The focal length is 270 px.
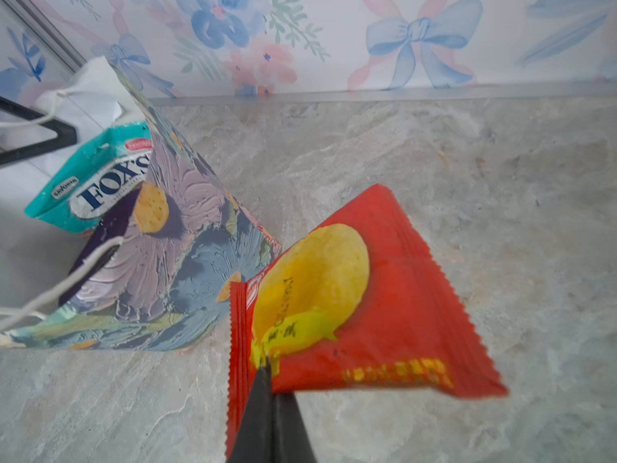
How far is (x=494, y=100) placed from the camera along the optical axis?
433mm

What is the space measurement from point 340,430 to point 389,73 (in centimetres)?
49.0

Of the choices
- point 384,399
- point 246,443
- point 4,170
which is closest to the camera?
point 246,443

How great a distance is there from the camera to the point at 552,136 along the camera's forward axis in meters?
0.398

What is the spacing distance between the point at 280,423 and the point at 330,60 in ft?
1.678

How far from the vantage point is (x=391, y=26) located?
0.409m

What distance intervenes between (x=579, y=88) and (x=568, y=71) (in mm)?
27

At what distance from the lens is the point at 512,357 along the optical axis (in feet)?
1.035

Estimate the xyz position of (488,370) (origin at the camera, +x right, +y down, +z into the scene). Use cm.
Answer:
(4.3, 3.2, 7.3)

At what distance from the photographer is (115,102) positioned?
230 millimetres

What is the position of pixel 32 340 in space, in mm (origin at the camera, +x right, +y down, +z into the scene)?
(-161, 60, 139)

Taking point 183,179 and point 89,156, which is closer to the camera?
point 183,179

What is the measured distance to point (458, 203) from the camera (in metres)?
0.385

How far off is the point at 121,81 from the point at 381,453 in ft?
1.331

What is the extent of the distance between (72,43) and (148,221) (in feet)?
2.160

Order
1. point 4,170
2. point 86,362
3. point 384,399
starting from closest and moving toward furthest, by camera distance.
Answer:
point 4,170, point 384,399, point 86,362

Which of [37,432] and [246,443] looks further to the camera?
[37,432]

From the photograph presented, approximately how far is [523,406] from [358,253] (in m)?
0.315

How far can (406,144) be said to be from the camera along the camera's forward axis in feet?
1.415

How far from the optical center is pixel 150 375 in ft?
1.190

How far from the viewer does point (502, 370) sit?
313 mm

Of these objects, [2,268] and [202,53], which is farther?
[202,53]

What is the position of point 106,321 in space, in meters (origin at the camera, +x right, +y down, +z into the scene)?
(-0.133, 0.056, 0.163)
